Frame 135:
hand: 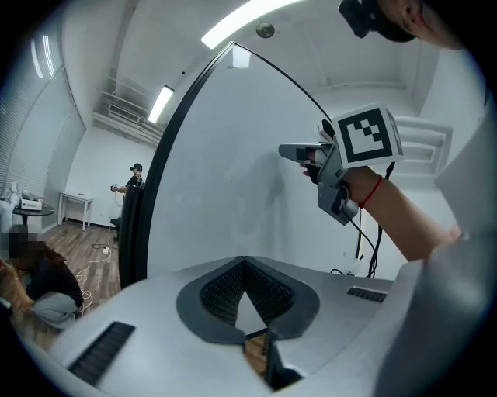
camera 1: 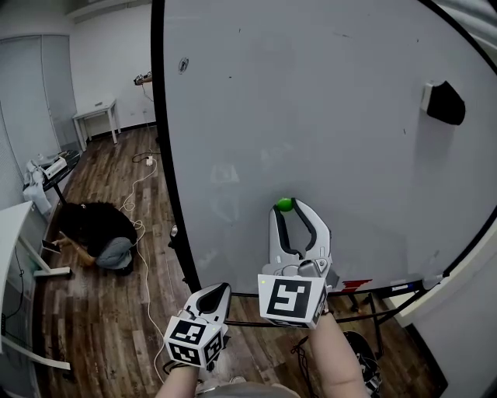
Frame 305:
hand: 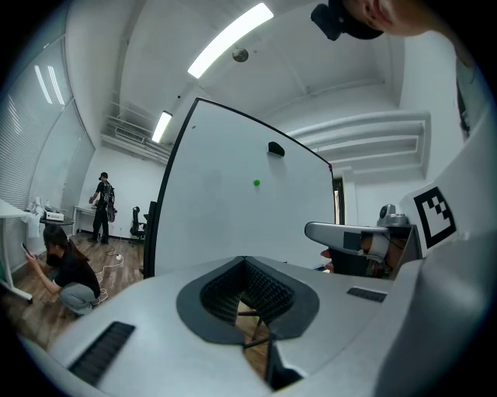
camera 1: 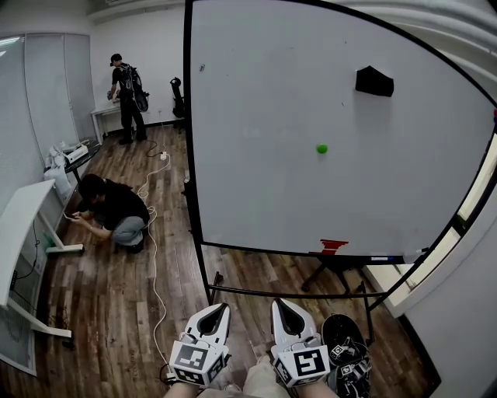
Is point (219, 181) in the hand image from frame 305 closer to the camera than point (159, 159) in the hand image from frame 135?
no
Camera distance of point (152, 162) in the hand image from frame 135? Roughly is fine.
about 5 in
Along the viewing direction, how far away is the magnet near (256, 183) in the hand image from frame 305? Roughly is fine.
about 22 in
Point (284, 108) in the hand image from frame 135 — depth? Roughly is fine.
about 12 in
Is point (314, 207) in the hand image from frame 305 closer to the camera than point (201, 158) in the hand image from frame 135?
no
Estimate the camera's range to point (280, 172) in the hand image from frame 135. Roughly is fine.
about 10 in
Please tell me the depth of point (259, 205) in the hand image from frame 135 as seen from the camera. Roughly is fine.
about 9 in
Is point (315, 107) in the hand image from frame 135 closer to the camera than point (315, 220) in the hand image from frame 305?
yes
